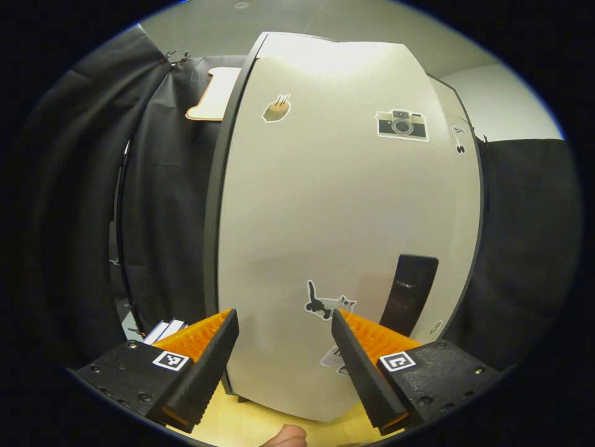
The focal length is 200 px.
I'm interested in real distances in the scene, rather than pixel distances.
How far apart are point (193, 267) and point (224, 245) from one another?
436mm

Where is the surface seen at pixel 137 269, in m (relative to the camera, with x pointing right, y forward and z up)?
(-0.528, 0.483, -0.170)

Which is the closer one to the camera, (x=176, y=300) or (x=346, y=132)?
(x=346, y=132)

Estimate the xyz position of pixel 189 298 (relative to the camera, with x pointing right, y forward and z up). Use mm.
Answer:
(-368, 567, -296)

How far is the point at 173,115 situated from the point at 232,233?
626 mm

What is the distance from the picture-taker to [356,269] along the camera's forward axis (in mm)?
192

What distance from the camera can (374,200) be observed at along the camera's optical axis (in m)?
0.185

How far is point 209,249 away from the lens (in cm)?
23.3

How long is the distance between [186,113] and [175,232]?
44.5 centimetres

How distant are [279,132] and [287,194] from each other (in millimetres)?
89

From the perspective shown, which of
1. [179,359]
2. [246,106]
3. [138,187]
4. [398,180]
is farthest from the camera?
[138,187]

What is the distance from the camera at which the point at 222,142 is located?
0.228 m

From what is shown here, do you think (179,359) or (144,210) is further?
(144,210)

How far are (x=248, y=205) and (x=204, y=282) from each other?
13.4cm

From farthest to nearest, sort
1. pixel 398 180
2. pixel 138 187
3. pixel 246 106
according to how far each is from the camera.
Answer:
pixel 138 187
pixel 246 106
pixel 398 180

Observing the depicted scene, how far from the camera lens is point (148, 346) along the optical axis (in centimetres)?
6.0

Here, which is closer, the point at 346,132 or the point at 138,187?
the point at 346,132

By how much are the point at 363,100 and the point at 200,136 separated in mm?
534

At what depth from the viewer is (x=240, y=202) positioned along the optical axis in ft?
0.742

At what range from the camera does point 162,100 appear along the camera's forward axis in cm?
46.0

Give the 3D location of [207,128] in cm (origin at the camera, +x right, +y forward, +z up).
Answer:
(-28.2, 51.8, 34.8)

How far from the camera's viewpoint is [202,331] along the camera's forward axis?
0.099 m

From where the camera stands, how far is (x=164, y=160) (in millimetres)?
508
